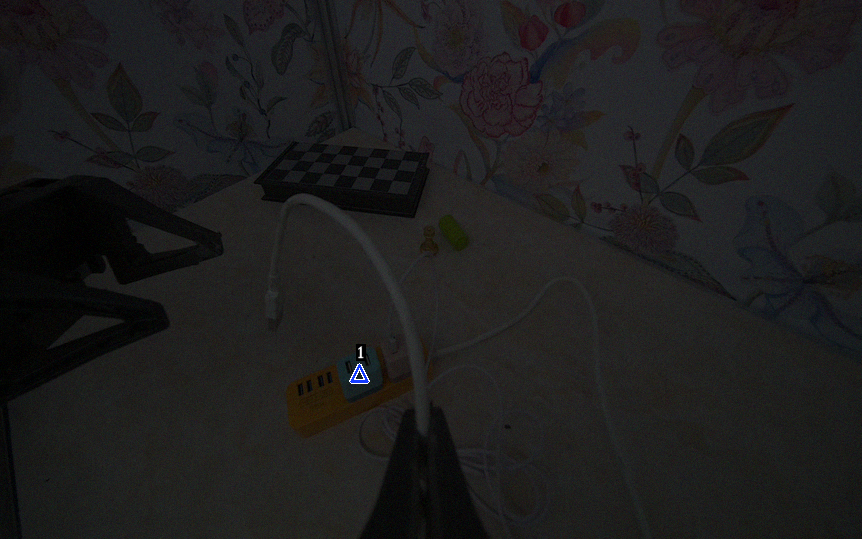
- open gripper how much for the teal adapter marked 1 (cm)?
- It's about 3.9 centimeters across.
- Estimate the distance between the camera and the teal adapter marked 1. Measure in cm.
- Its depth is about 28.7 centimeters.
